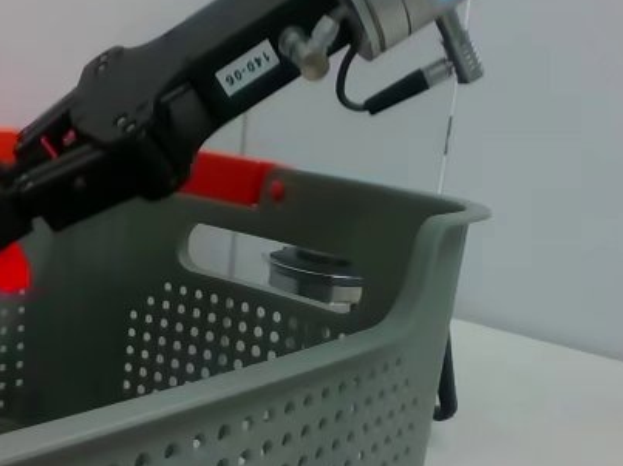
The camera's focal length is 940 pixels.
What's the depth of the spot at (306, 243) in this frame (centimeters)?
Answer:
44.7cm
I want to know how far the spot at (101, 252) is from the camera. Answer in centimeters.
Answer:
50.6cm
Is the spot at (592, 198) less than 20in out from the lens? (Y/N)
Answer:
N
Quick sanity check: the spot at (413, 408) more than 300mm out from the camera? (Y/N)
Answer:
Y
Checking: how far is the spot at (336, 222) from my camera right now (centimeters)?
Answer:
43.6cm
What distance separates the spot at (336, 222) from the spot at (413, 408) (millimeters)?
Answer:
107mm
